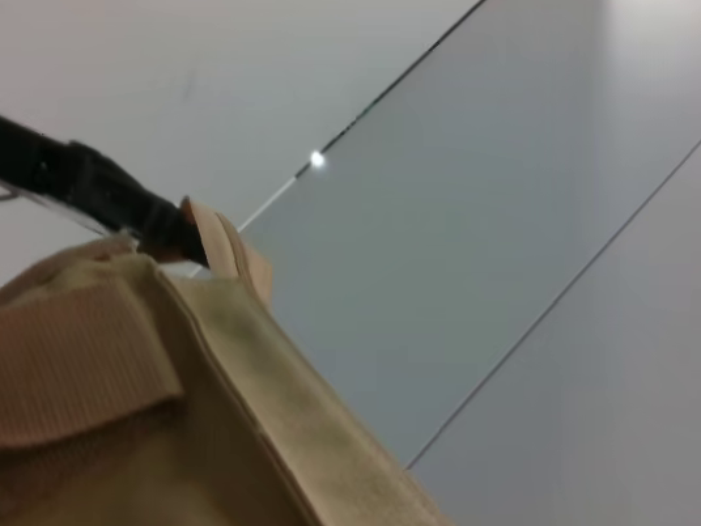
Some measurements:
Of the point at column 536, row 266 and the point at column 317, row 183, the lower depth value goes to the point at column 536, row 266.
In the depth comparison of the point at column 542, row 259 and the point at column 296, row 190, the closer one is the point at column 542, row 259.
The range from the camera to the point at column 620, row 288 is 637 mm.
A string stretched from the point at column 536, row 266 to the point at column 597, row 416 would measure 161 mm.
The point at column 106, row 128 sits 813 mm from the camera.
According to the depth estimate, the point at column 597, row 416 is 574 mm from the camera.
